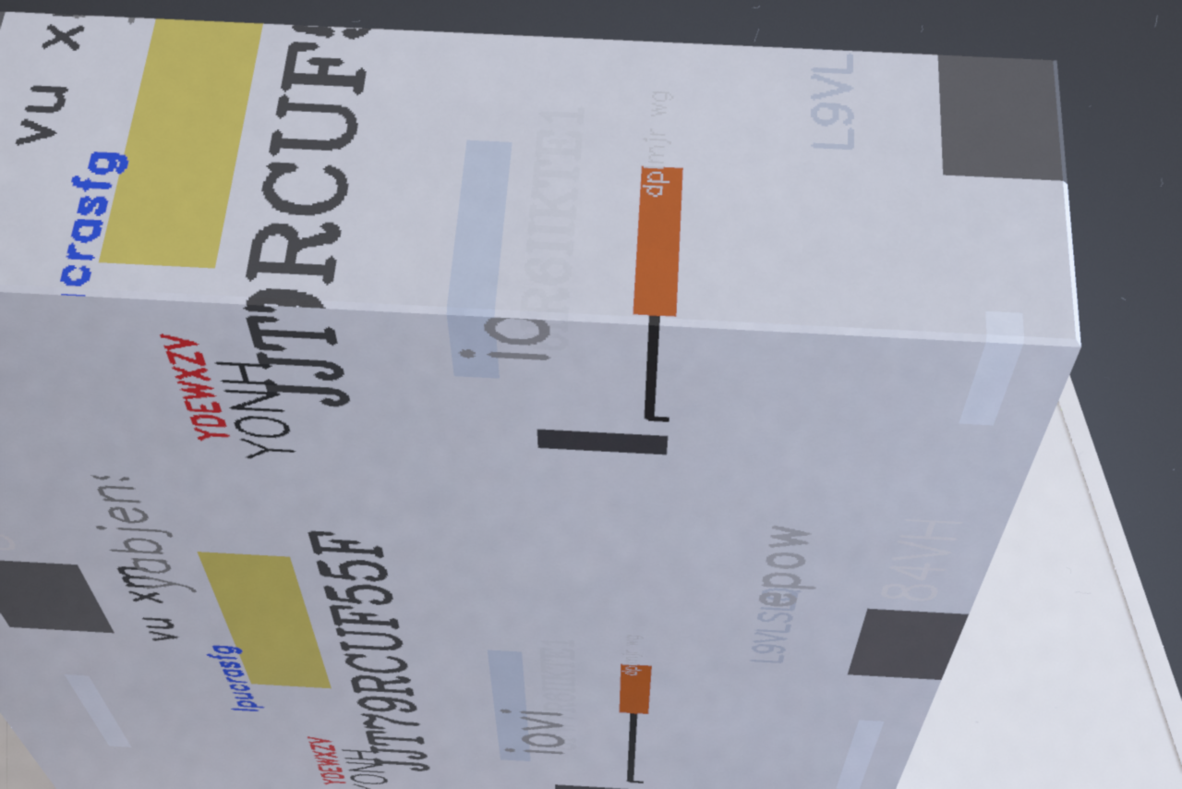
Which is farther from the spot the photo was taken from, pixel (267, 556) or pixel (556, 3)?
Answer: Pixel (556, 3) is further.
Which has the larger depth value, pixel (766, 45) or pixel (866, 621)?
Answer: Pixel (766, 45) lies farther out.
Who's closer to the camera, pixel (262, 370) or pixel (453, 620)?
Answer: I'd say pixel (262, 370).
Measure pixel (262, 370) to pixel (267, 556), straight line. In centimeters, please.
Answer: The distance is about 6.6 cm.
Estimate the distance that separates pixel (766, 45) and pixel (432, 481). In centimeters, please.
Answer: The distance is about 88.0 cm.
